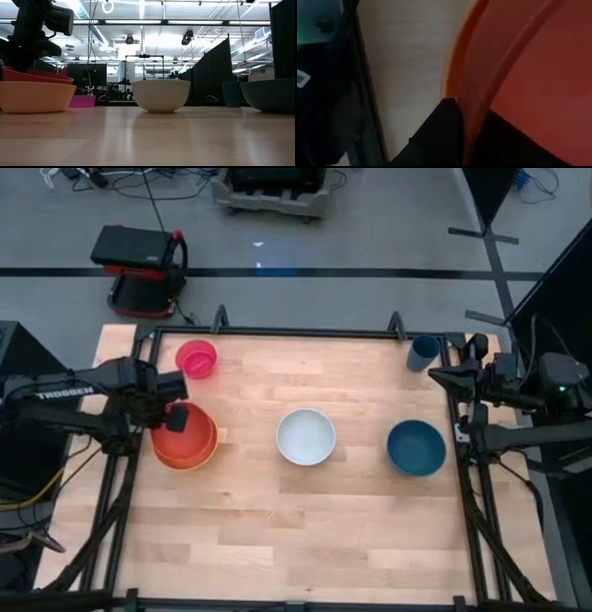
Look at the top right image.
How far from the camera would you say the spot at (529, 7) is? Reply in plain English. -> It's roughly 7.5cm from the lens.
How far from the camera would you say the spot at (579, 121) is? Reply in plain English. -> It's roughly 14.3cm from the lens.
How far from the camera would you say the spot at (303, 87) is? Reply in plain English. -> It's roughly 15.5cm from the lens.
How far from the camera would you say the spot at (585, 91) is? Reply in plain English. -> It's roughly 13.9cm from the lens.
How far from the camera would you say the spot at (377, 146) is? Reply in plain English. -> It's roughly 20.5cm from the lens.
How far from the camera would you say the spot at (588, 140) is? Reply in plain English. -> It's roughly 14.6cm from the lens.
Need depth of the spot at (483, 60) from the camera. Reply in plain English. -> 8.8cm from the camera.
